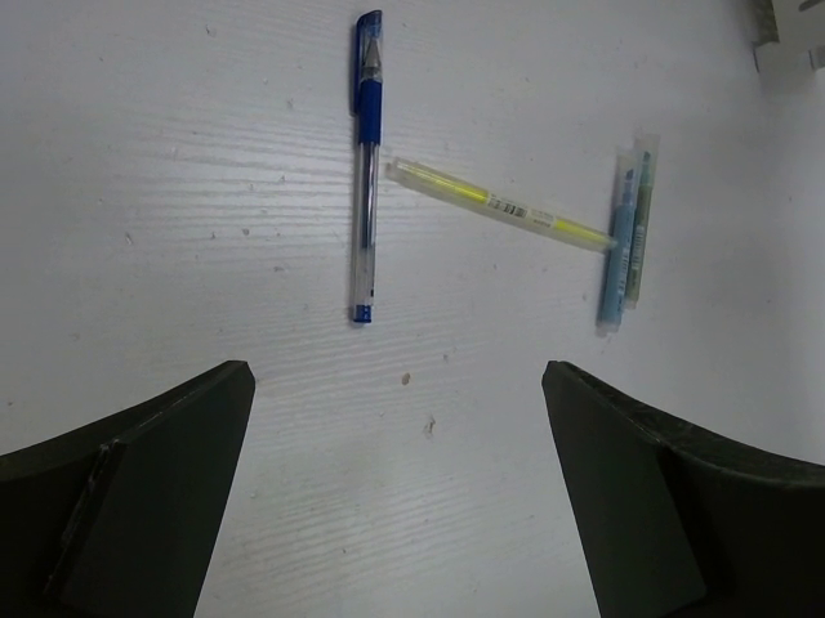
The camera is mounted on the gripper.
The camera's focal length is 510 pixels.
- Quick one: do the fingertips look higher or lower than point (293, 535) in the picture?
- Higher.
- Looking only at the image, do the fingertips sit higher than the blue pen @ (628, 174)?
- No.
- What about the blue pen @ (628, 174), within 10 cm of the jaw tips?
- No.
